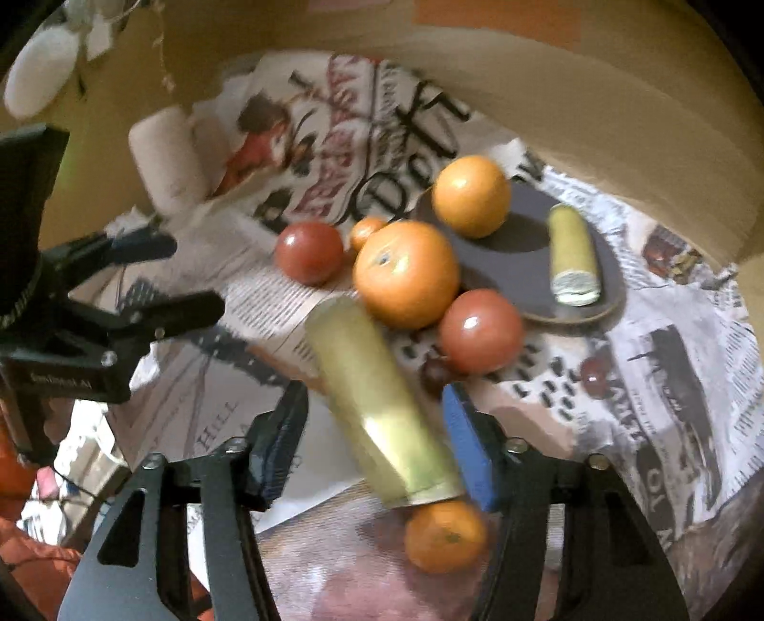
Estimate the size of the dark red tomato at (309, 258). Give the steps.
Actual span ≈ 4.4 cm
Edge pixels: (309, 221), (309, 285)
Span in the image = 285 − 221 = 64 px
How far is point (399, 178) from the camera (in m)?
0.31
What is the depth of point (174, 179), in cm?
27.6
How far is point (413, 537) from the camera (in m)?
0.09
